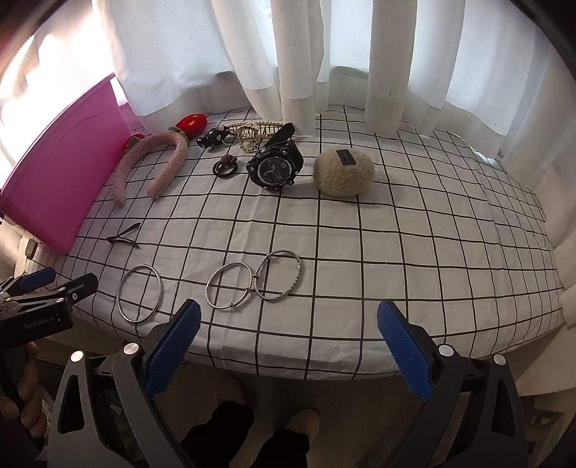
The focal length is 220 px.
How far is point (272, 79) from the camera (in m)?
0.285
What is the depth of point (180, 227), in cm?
24.6
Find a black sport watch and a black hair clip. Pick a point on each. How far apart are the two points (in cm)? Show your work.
Black sport watch: pixel (274, 168), depth ≈ 24.0 cm
Black hair clip: pixel (117, 238), depth ≈ 24.8 cm
Difference in the image plane ≈ 24.3 cm
Depth difference = 24.8 - 24.0 = 0.8 cm
Total distance = √(difference in the image plane² + depth difference²) = √(24.3² + 0.8²) = 24.3 cm
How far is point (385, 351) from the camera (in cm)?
17.2
